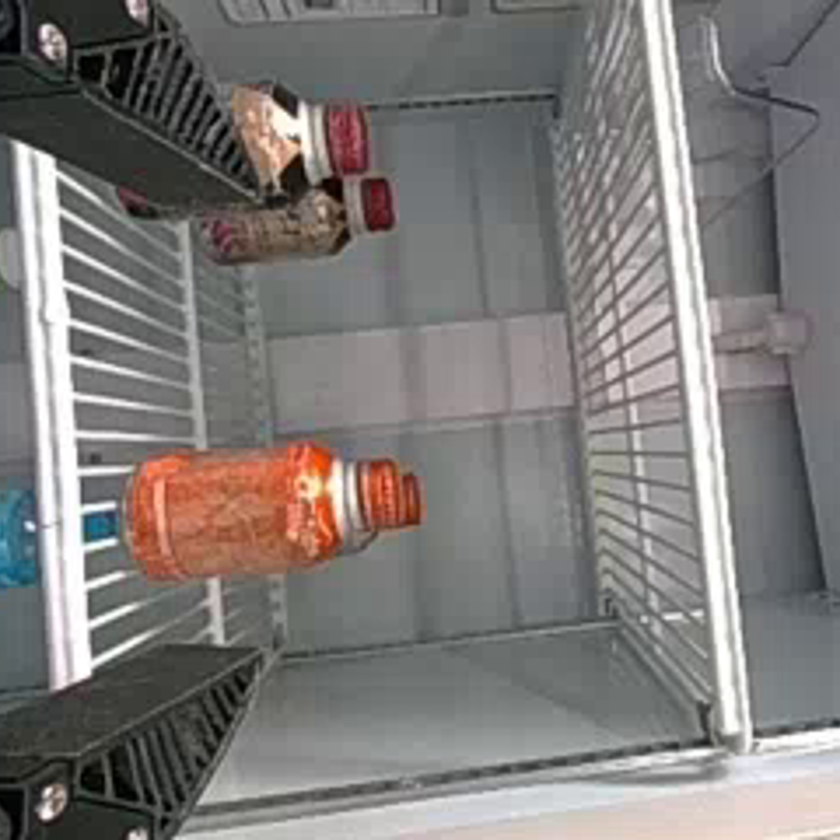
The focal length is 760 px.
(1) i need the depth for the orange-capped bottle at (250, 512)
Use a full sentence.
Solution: The z-distance from the camera to the orange-capped bottle at (250, 512) is 0.366 meters.
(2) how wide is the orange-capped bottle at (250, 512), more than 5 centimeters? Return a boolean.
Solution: true
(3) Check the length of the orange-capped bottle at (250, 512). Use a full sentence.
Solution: The span of the orange-capped bottle at (250, 512) along its longest direction is 0.144 meters.
